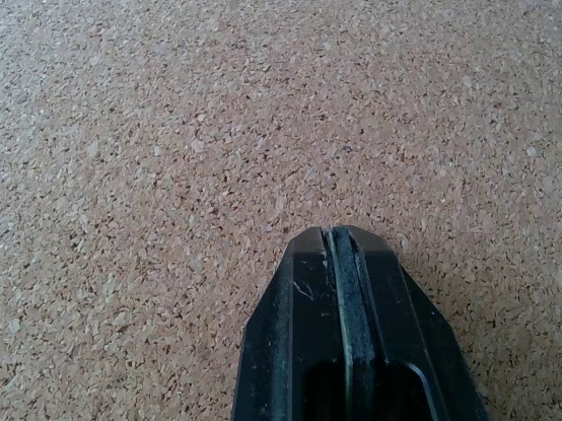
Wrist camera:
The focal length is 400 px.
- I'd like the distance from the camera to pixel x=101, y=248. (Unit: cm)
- Pixel x=101, y=248 sits about 11.2 cm away.
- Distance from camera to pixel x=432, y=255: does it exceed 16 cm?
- No
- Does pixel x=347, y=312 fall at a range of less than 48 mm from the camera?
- No
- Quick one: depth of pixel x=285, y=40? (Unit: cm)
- I'd say 14.0 cm.
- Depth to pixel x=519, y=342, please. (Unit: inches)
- Maybe 3.7 in.
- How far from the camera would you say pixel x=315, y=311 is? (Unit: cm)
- Depth: 6.6 cm.
